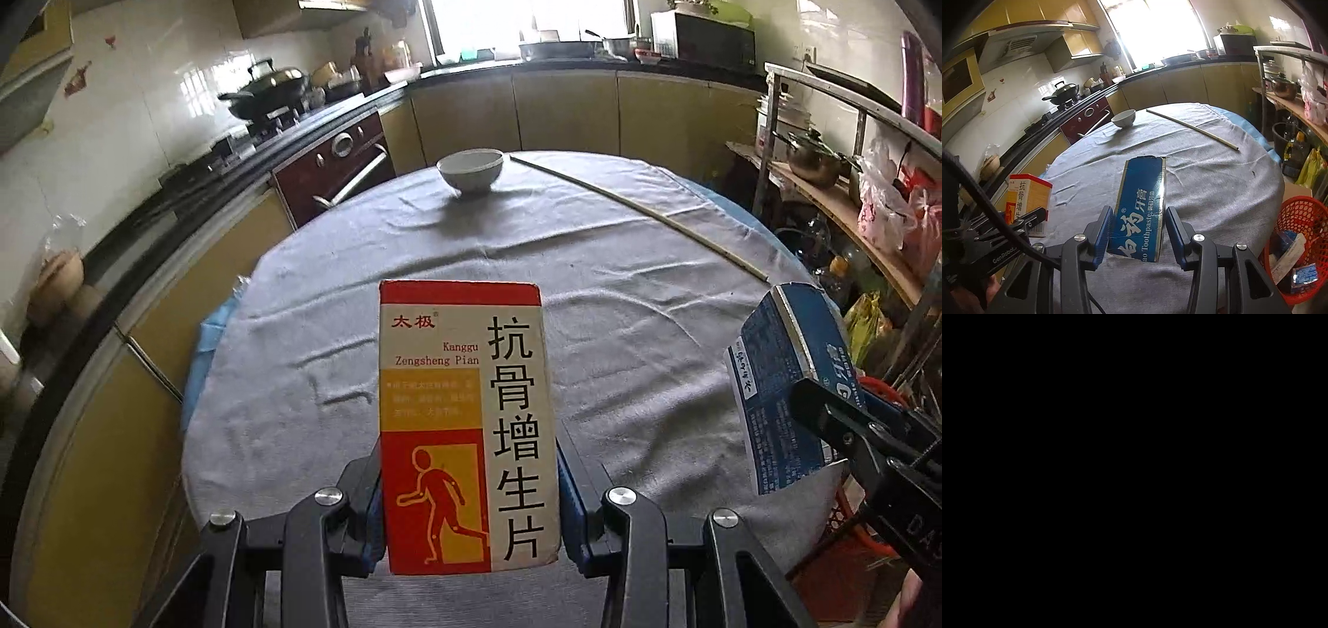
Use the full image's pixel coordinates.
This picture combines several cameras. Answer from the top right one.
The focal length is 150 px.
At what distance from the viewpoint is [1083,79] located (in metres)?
1.65

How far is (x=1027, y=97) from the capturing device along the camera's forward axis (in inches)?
37.86

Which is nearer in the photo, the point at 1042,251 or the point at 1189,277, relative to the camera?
the point at 1042,251

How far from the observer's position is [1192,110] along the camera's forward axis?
0.56 m

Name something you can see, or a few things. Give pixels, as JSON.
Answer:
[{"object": "red basket", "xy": [1304, 244]}]

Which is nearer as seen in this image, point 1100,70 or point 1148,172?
point 1148,172

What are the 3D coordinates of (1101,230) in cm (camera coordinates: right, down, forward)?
(-2.2, 3.7, 8.4)

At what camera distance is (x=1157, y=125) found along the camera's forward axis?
549 millimetres

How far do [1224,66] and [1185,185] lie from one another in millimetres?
1393

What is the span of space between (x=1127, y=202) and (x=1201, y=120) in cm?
46.6

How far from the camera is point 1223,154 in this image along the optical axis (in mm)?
307

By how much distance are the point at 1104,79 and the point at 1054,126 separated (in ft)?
4.51

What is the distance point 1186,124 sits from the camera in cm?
46.9

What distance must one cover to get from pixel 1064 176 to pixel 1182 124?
0.47 meters

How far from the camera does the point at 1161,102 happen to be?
1399 mm

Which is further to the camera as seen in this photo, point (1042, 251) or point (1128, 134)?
point (1128, 134)

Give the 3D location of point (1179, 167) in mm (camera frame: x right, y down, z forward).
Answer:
(97, -8, 334)

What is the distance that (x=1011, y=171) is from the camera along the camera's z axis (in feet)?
1.56
